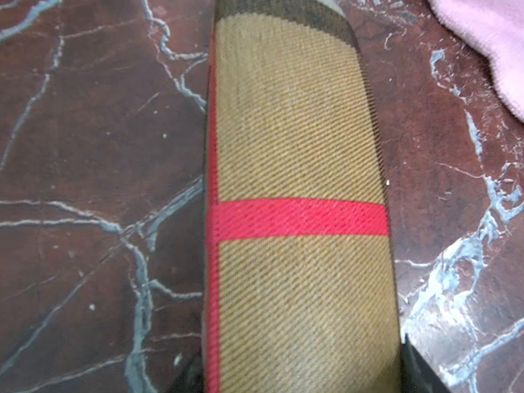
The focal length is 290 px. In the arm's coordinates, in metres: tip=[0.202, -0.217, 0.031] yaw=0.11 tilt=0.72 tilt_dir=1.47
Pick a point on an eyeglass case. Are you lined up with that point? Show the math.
Eyeglass case: at (296, 146)
Spot straight below the gripper: (305, 354)
Gap right in the picture ≈ -0.008 m
Gap up in the picture ≈ 0.054 m
Picture right, in the arm's axes = (cos(yaw), sin(yaw)) = (cos(0.11), sin(0.11)) = (0.994, 0.110)
Picture up, in the arm's axes = (-sin(yaw), cos(yaw)) = (-0.110, 0.994)
Move = gap right * picture right + gap up * picture up = -0.008 * (0.994, 0.110) + 0.054 * (-0.110, 0.994) = (-0.014, 0.053) m
Target = tip + move = (0.202, -0.217) + (-0.014, 0.053) = (0.188, -0.164) m
Distance to move = sqrt((-0.014)^2 + 0.053^2) = 0.055 m
Lined up (within 0.02 m)? 0.055 >= 0.02, so no
